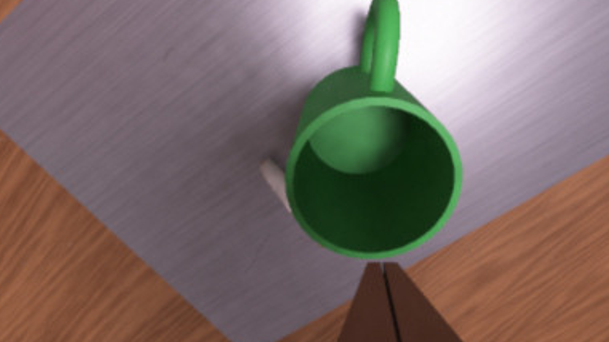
* **camera range gap pixel (221, 277) over pixel (432, 7):** 8.0 centimetres.
* **shallower of pixel (330, 216) and the mug at pixel (371, 154):** Pixel (330, 216).
* **distance from camera to pixel (525, 67):** 20.0 centimetres.
* **viewer distance to pixel (138, 122):** 23.0 centimetres.
